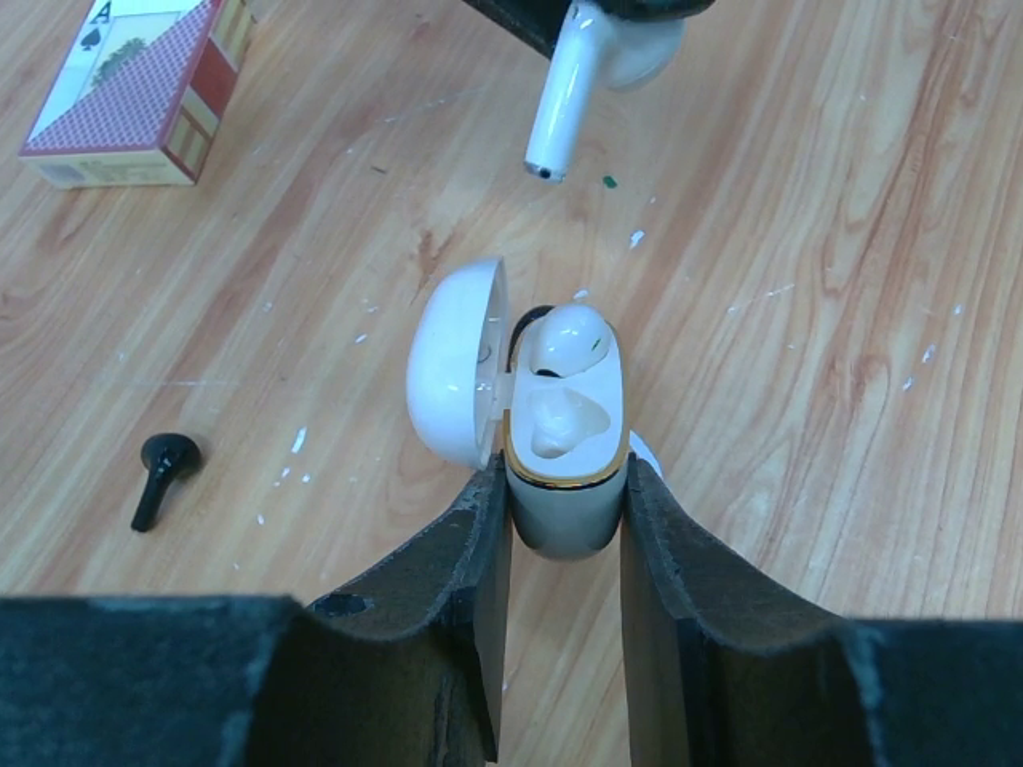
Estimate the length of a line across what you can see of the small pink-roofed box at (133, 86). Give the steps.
Physical size: about 6.9 cm
Opposite edges: (65, 60), (219, 120)
Apparent size = sqrt((219 - 65)^2 + (120 - 60)^2) = 165 px
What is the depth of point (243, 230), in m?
0.256
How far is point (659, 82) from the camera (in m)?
0.249
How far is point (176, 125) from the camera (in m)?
0.259
